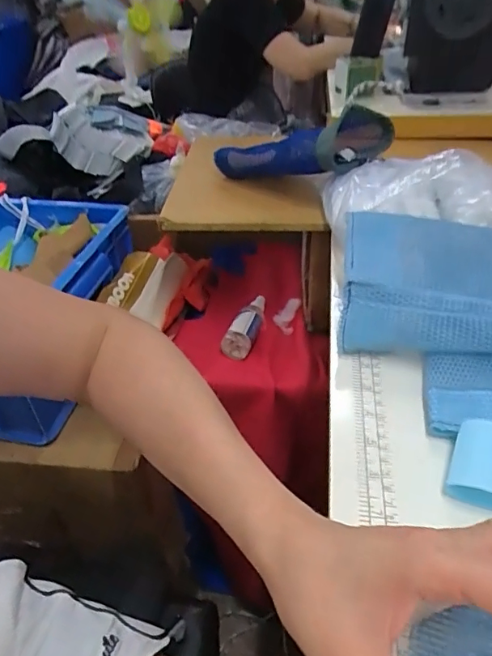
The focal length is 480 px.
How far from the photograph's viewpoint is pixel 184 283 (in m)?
0.730

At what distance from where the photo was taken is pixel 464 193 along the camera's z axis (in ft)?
1.501

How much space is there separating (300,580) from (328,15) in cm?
168.7

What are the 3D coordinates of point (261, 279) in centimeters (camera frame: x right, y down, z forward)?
(2.8, -8.5, 85.6)

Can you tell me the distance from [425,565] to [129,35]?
209.9 cm

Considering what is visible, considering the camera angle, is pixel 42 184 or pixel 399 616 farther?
pixel 42 184

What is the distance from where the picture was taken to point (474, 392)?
340mm

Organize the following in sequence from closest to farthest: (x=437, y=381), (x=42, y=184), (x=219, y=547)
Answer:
(x=437, y=381)
(x=219, y=547)
(x=42, y=184)

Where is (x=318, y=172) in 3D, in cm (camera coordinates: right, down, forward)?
(8.8, -18.9, 58.8)

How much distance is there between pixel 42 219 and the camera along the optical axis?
78.1 centimetres

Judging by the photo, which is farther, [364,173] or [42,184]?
[42,184]

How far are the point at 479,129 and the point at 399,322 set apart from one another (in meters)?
0.605

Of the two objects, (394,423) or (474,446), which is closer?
(474,446)

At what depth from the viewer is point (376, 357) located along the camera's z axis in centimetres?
38.8

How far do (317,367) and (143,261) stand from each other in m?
0.336

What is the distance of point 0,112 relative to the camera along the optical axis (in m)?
1.006

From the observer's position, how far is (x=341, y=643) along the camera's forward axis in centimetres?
19.5

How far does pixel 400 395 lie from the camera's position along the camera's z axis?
375 mm

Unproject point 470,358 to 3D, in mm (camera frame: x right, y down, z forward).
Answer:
(167, 23, 361)

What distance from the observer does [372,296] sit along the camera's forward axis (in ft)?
1.218

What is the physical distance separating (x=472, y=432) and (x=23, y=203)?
0.732 meters

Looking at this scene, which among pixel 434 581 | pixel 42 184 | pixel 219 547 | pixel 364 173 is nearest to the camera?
pixel 434 581

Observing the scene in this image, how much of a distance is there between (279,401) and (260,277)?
1.099ft
